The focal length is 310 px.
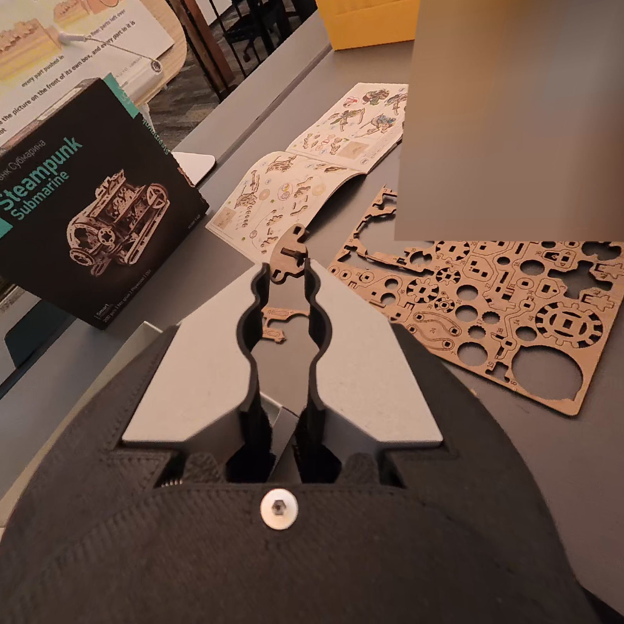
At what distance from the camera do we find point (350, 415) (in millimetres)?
71

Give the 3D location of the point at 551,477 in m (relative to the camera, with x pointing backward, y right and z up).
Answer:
(-0.168, 0.116, -0.080)

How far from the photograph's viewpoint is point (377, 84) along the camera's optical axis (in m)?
0.410

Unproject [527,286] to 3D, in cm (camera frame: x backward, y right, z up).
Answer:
(-21.4, 13.8, 1.8)

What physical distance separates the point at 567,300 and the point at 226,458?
0.219 metres

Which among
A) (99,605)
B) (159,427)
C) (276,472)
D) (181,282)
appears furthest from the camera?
(181,282)

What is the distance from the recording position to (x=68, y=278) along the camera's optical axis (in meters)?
0.291

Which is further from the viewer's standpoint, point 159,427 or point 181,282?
point 181,282

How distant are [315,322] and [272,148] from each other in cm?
39.9

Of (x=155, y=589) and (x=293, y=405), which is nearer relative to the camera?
(x=155, y=589)

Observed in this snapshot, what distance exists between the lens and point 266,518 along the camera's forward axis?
0.052 meters

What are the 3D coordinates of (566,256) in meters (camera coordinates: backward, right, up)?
(-0.215, 0.164, 0.038)

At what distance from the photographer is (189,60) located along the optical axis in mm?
3625

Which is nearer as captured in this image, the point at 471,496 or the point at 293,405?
the point at 471,496

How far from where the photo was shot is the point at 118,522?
0.049 metres

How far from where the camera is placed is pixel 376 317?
100 mm

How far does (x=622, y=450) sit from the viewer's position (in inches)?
6.50

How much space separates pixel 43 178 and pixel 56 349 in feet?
0.681

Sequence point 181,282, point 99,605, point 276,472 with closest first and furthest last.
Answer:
point 99,605 < point 276,472 < point 181,282

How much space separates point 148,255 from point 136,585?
1.198 ft

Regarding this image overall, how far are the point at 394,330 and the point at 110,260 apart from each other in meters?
0.334

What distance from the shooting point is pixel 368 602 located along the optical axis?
0.044 meters

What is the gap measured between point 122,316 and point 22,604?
35.5 centimetres
